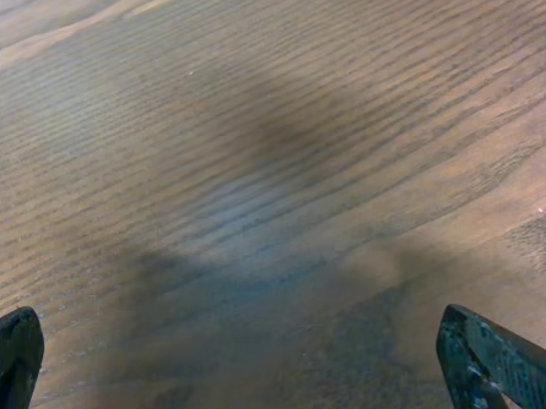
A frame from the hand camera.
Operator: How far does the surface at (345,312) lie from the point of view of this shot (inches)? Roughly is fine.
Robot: 5 inches
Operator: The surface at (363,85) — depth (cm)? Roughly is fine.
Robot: 17 centimeters
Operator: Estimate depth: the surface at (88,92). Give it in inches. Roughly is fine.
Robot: 7 inches
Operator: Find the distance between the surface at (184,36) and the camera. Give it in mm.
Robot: 196 millimeters
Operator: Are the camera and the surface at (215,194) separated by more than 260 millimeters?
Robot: no
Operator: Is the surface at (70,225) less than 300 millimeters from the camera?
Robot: yes
